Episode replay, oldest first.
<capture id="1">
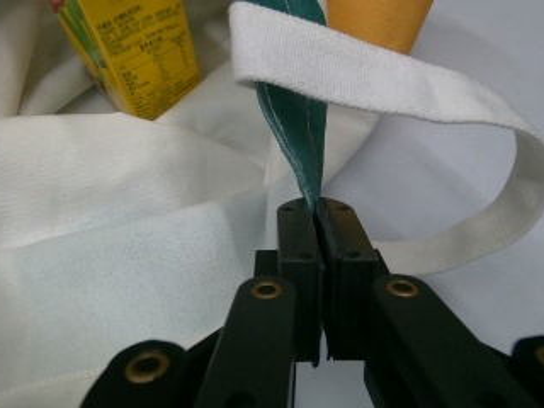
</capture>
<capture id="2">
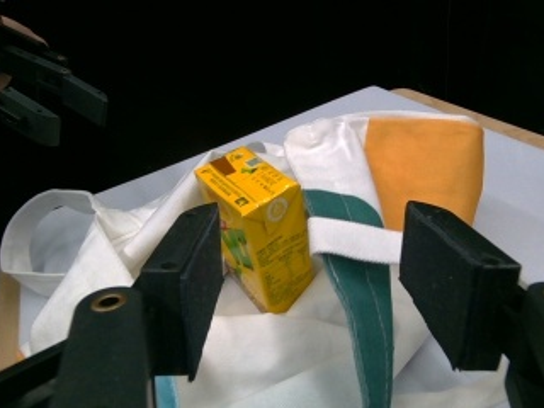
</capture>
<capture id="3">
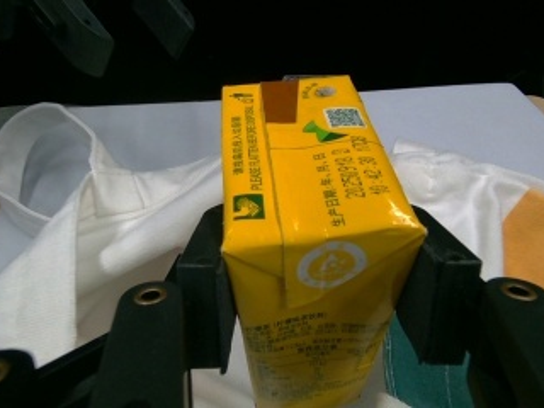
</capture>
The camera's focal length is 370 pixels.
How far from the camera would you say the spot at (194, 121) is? 13.6 in
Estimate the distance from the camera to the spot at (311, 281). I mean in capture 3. 2.9 in
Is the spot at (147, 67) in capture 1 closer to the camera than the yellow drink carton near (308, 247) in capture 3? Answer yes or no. No
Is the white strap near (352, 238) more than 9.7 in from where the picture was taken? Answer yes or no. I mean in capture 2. No
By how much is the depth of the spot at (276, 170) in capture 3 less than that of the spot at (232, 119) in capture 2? 46.0 in
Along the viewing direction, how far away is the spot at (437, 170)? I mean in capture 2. 9.9 in
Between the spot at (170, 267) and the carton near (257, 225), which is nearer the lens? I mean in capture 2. The spot at (170, 267)
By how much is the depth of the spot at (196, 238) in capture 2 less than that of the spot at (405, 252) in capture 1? 2.5 in
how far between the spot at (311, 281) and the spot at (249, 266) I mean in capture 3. 0.5 in
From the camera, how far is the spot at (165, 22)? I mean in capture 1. 6.2 in
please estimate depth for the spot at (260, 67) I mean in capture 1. 2.7 in
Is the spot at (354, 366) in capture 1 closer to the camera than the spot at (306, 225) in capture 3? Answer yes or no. No
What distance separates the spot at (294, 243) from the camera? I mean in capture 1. 3.3 in
